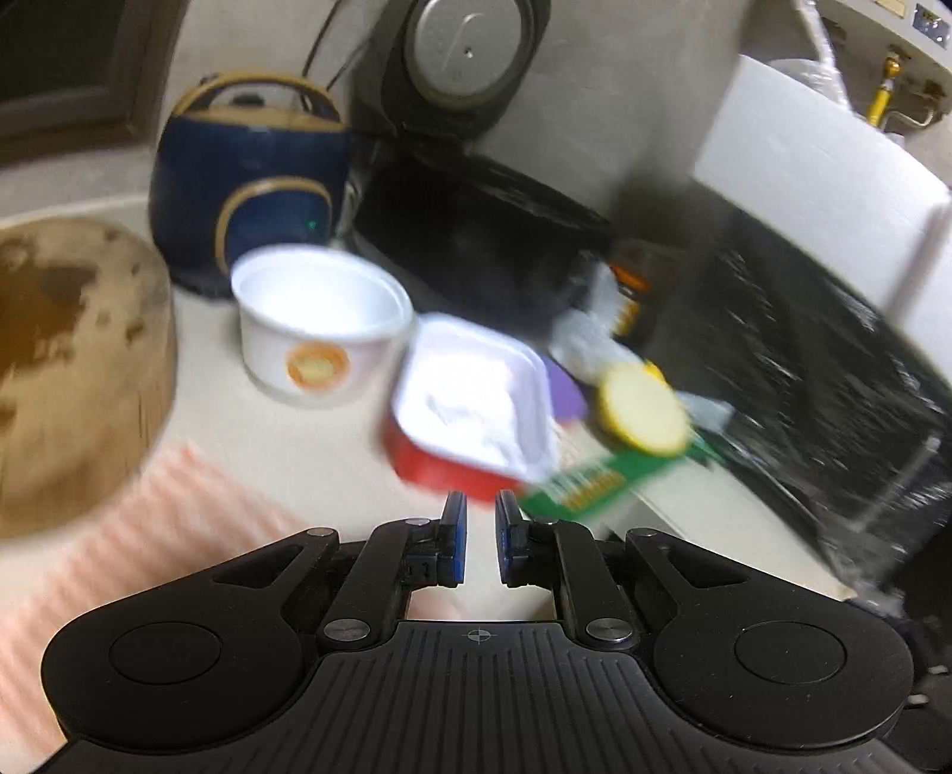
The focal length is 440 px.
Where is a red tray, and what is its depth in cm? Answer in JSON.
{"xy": [470, 411], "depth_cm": 40.4}
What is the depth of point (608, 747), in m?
0.04
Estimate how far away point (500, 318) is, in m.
0.47
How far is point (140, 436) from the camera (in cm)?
21.8
